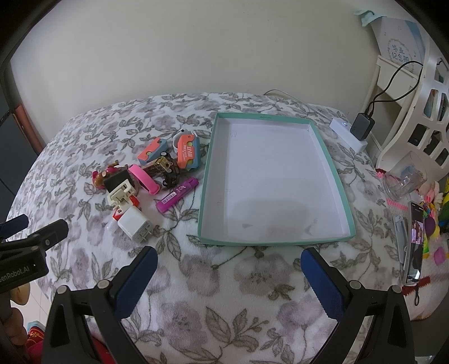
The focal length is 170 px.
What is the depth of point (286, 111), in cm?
43.3
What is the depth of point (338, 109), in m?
0.487
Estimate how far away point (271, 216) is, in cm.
25.5
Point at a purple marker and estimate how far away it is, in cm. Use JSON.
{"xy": [181, 190], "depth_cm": 27.6}
